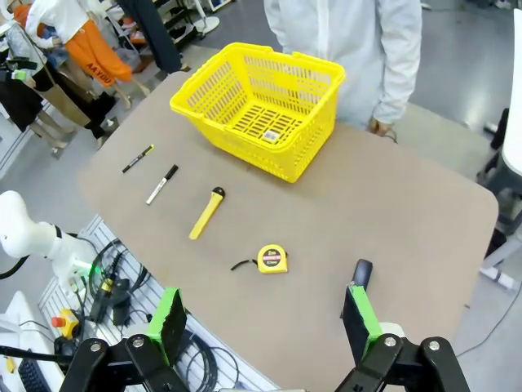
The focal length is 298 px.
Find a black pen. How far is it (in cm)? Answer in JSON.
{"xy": [137, 159], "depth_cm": 88.9}
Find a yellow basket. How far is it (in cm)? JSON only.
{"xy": [259, 107], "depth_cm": 83.1}
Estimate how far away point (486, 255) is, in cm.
121.6
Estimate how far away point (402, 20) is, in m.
0.574
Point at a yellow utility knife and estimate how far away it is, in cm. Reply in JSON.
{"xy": [205, 212], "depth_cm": 70.7}
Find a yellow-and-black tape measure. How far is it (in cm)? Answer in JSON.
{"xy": [269, 258], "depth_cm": 60.1}
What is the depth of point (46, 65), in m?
1.811
